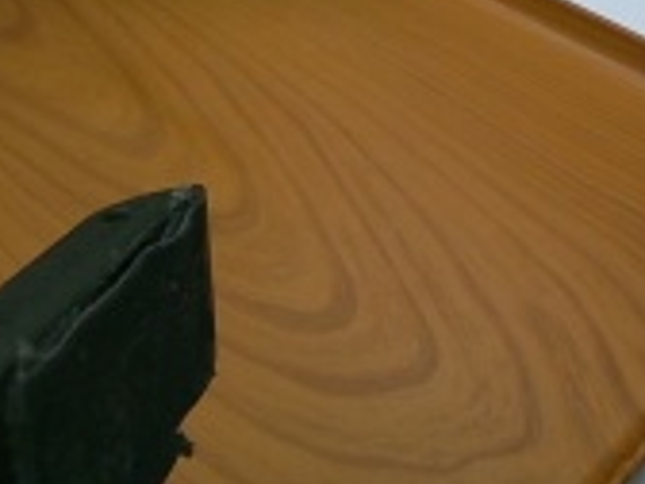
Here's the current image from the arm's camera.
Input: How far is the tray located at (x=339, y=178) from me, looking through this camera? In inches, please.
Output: Approx. 10.0in.
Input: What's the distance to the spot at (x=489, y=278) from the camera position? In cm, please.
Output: Approx. 22.3cm.
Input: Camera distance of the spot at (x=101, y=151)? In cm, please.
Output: Approx. 27.6cm.
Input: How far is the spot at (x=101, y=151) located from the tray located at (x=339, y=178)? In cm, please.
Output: Approx. 7.7cm.
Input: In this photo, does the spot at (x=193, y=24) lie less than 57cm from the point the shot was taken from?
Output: Yes.
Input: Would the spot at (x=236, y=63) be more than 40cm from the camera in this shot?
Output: No.
